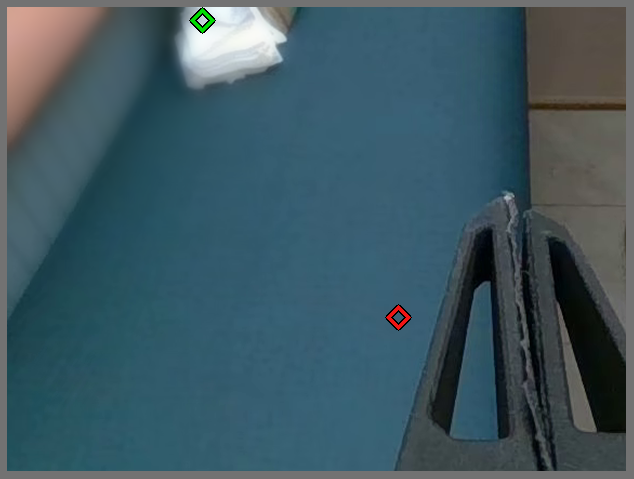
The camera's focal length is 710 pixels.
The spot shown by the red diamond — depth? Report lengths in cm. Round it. 69
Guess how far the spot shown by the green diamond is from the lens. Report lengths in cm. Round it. 106
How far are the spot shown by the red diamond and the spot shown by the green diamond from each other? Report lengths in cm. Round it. 59
